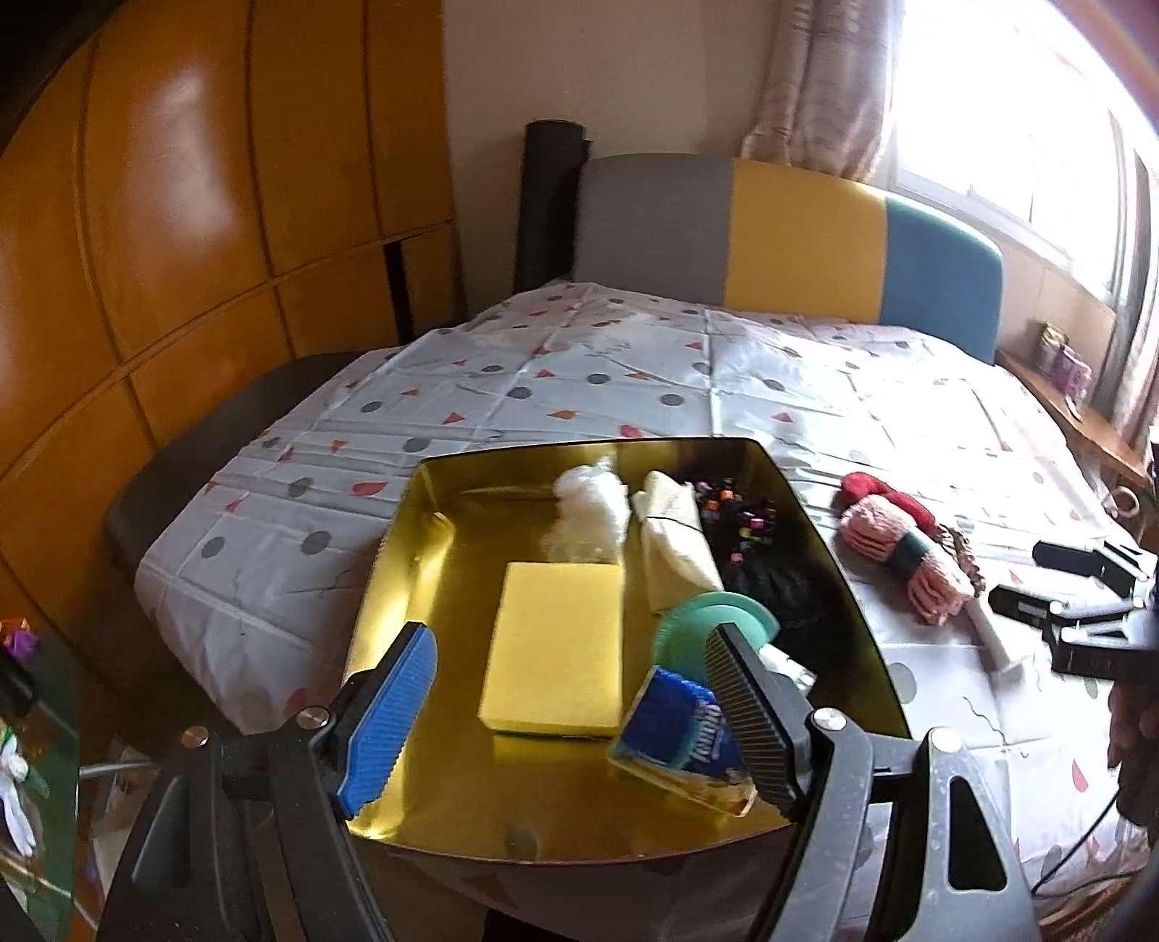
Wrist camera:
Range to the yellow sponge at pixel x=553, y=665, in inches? 8.8 in from the camera.
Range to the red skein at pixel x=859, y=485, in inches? 13.4 in from the camera.
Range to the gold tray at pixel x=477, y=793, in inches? 7.7 in from the camera.
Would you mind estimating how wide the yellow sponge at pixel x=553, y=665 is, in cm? 7.0 cm or so.
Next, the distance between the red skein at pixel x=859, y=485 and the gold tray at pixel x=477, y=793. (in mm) About 382 mm.
